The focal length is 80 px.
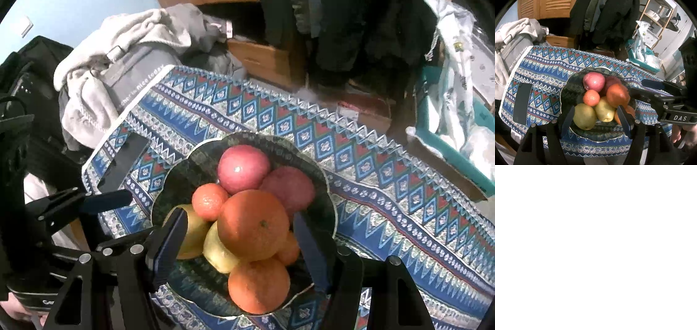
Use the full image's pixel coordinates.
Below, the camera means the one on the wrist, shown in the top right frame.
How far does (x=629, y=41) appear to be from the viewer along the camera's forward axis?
529 millimetres

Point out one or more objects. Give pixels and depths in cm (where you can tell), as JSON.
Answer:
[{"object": "black phone", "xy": [522, 102]}, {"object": "red apple", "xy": [593, 82], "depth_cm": 22.7}, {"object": "cloth", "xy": [547, 66], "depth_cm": 27.0}, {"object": "dark patterned bowl", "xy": [570, 94], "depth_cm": 26.3}]

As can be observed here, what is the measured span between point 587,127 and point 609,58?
30.9cm

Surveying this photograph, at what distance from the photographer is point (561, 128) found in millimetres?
66

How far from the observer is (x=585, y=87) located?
0.247 meters

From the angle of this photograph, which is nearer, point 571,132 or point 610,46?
point 571,132

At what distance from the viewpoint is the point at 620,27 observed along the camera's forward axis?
1.455 feet

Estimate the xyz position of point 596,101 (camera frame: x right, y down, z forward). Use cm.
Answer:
(0.2, 4.4, 21.0)

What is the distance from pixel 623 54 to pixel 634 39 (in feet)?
0.624

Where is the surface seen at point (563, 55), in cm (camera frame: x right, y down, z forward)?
(-13.6, -13.0, 29.5)

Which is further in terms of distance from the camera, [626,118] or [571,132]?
[571,132]

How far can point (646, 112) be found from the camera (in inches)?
11.30

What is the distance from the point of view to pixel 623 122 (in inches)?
3.32

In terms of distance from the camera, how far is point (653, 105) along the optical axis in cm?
7.6

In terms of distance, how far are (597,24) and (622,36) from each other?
226 mm

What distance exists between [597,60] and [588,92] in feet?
0.601

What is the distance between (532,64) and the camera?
0.814 ft

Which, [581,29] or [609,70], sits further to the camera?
[581,29]
